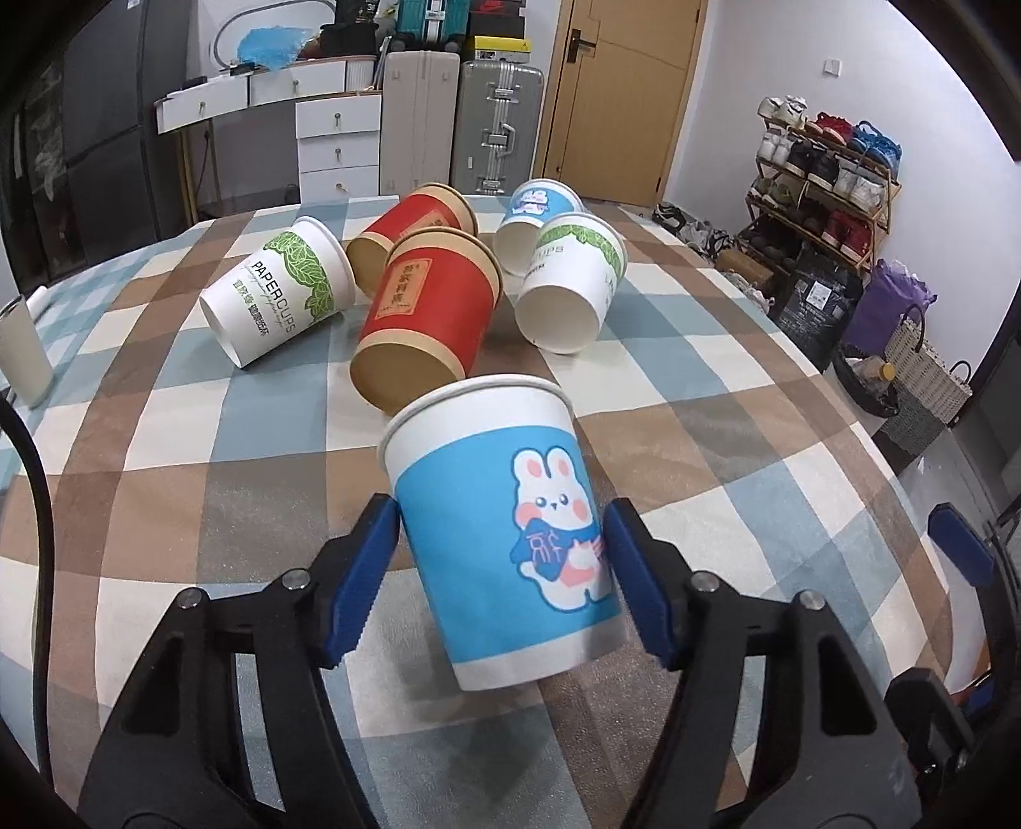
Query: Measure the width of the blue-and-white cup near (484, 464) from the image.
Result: about 6 cm
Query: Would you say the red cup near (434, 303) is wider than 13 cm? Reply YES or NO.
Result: NO
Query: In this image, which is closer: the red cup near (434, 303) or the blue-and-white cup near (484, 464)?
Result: the blue-and-white cup
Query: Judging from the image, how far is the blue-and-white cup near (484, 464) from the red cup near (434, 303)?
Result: about 11 cm
